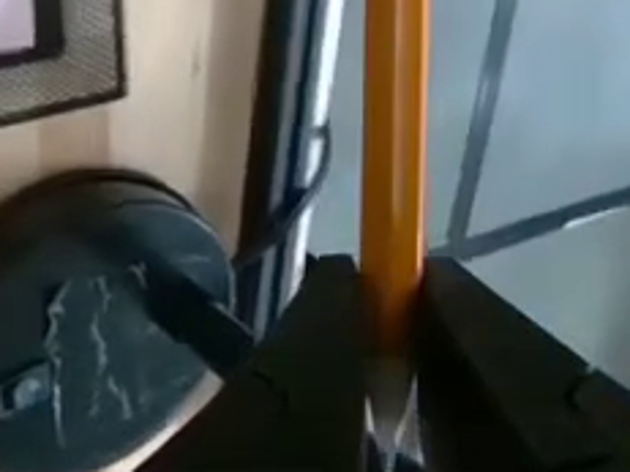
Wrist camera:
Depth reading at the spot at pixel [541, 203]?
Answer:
2514 mm
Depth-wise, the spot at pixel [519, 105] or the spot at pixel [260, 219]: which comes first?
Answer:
The spot at pixel [260, 219]
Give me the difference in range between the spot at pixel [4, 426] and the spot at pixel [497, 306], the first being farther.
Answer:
251 mm
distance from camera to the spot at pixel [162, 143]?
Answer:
364 mm
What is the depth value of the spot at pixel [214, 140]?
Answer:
381 mm
